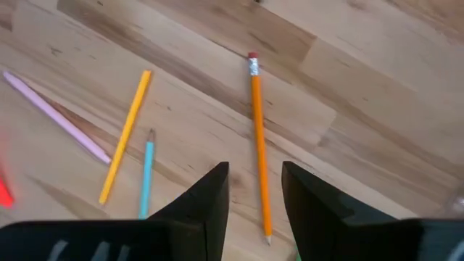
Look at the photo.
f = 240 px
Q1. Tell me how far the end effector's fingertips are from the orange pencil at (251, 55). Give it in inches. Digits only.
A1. 5.0

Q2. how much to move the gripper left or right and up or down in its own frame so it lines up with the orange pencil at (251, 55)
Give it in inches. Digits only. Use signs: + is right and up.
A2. [0.1, 1.8]

